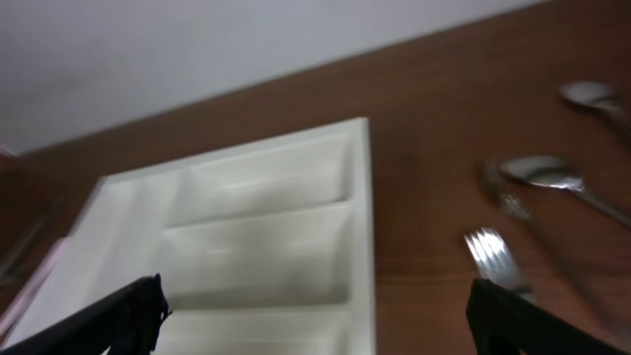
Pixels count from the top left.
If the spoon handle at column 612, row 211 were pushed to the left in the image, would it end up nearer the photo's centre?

Yes

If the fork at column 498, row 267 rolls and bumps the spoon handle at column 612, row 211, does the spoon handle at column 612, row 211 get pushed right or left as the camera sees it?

Right

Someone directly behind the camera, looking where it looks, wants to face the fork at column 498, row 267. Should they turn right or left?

Right

